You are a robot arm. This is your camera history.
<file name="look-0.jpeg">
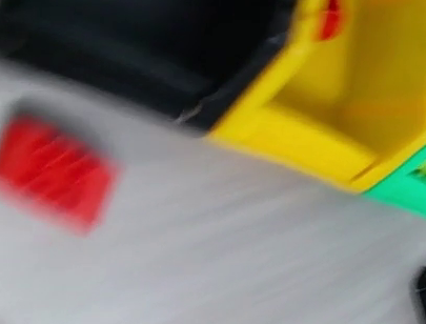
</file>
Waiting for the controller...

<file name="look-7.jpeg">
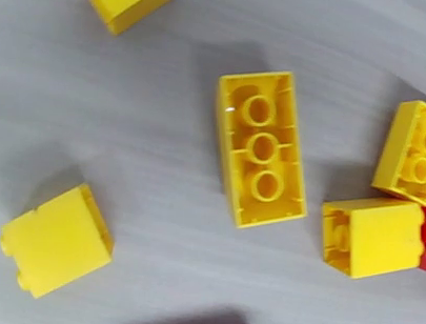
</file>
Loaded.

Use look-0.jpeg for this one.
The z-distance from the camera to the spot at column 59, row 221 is 0.205 metres.
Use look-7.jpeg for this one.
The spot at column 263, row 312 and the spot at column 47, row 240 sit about 0.113 metres from each other.
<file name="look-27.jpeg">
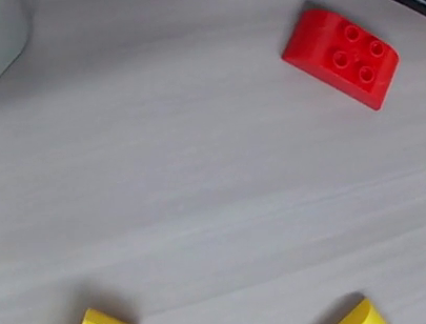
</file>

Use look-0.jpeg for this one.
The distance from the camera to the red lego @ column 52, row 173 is 0.185 metres.
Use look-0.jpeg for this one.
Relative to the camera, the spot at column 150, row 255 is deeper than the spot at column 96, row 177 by 0.034 metres.
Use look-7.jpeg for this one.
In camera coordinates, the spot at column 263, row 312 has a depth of 0.212 metres.
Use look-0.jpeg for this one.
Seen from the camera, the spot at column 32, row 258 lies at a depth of 0.197 metres.
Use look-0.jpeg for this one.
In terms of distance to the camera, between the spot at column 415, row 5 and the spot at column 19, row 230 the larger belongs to the spot at column 415, row 5.
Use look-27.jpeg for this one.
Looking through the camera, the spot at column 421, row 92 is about 0.249 metres away.
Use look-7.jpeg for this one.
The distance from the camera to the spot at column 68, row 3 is 0.191 metres.
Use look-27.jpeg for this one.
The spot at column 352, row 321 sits 0.230 metres from the camera.
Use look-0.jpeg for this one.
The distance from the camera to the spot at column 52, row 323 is 0.201 metres.
